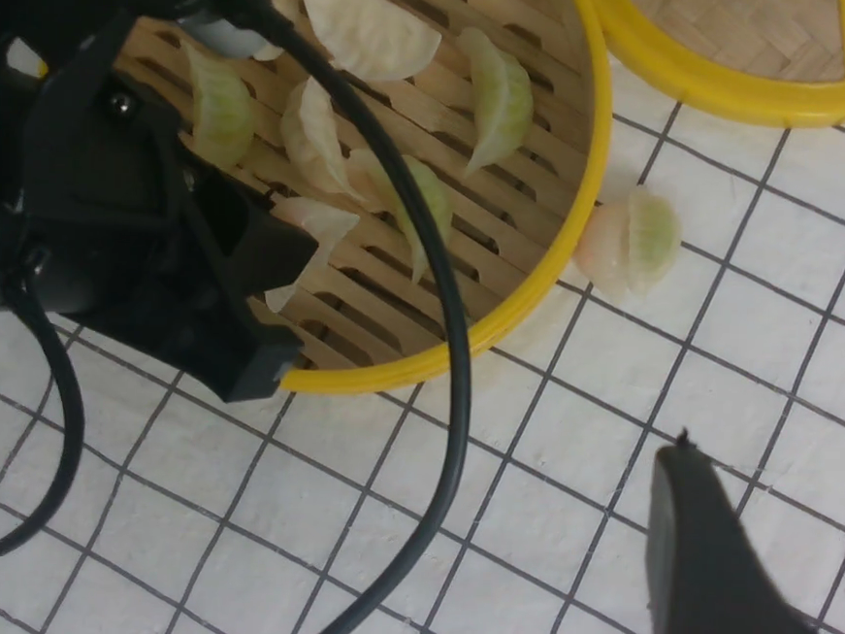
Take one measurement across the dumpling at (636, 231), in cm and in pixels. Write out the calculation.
Physical size ≈ 4.7 cm
Endpoints: (594, 284), (664, 198)
Size in pixels = sqrt((664 - 594)^2 + (284 - 198)^2) = 111 px
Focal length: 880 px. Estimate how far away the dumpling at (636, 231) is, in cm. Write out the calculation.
Distance from the camera = focal length * physical size / size in pixels = 880 * 4.7 / 111 = 37.3 cm
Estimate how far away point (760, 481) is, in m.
0.370
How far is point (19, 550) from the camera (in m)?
0.381
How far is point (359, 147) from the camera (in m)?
0.376
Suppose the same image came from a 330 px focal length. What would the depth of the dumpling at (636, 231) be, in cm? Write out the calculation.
Distance from the camera = focal length * physical size / size in pixels = 330 * 4.7 / 111 = 14.0 cm
